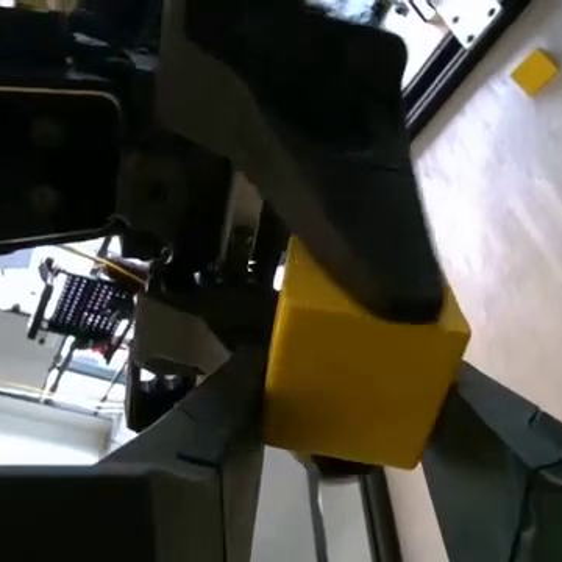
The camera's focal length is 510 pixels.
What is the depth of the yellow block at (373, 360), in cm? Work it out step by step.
Actual span ~ 3.0 cm
Endpoints: (273, 341), (453, 375)
Span in the image = sqrt((453 - 273)**2 + (375 - 341)**2) = 183 px
Depth = focal length * actual span / span in the image = 510 * 3.0 / 183 = 8.4 cm
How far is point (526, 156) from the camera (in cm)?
43.7
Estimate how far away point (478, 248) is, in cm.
45.5
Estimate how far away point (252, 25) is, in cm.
10.9
